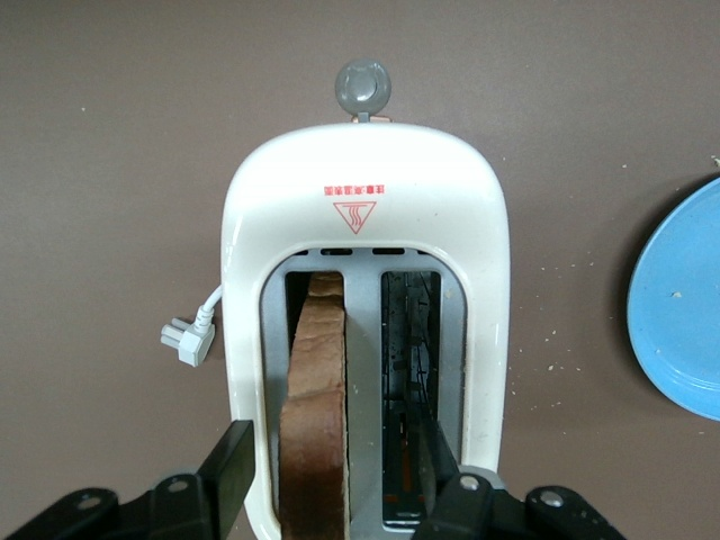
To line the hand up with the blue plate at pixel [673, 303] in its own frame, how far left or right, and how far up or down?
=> It's 24.7 centimetres right and 2.6 centimetres up.
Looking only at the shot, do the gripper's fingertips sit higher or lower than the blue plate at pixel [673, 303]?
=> In the shot, the gripper's fingertips appear lower than the blue plate at pixel [673, 303].
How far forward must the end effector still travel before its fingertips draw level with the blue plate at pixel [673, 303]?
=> It's 17.1 centimetres.
